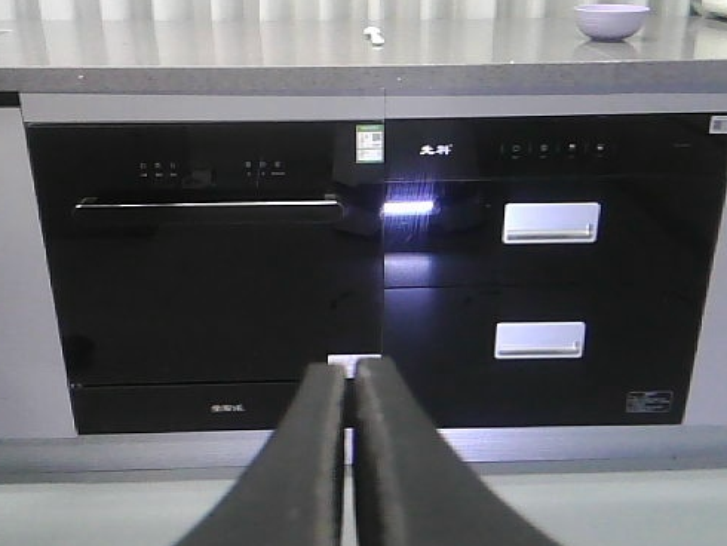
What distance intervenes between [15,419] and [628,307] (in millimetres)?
1166

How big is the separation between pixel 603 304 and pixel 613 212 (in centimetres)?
18.1

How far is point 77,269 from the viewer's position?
127.8cm

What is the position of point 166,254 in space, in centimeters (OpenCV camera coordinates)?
(-34.2, -3.2, 127.7)

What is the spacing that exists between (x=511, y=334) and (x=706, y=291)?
0.359m

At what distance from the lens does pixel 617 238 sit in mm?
1318

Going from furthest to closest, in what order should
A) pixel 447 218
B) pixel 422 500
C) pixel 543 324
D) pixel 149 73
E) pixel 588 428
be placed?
pixel 588 428
pixel 543 324
pixel 447 218
pixel 149 73
pixel 422 500

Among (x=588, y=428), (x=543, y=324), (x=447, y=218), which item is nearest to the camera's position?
(x=447, y=218)

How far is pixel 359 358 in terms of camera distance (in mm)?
1398

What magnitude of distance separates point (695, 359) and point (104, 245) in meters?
1.107

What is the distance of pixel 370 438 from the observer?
0.318 ft

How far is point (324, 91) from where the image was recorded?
117.2 centimetres

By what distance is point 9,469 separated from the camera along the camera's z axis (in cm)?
147.1

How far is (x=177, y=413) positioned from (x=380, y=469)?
1406mm

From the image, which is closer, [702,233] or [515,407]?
[702,233]

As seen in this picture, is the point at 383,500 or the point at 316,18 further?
the point at 316,18

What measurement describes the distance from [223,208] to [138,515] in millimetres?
608

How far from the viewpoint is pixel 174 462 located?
1483 mm

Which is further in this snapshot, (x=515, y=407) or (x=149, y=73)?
(x=515, y=407)

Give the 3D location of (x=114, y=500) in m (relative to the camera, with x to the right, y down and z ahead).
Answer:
(-0.475, 0.434, 1.437)

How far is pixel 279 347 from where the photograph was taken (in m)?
1.377

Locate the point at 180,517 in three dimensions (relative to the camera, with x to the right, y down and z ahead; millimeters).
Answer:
(-339, 451, 1398)

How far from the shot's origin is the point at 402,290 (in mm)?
1342
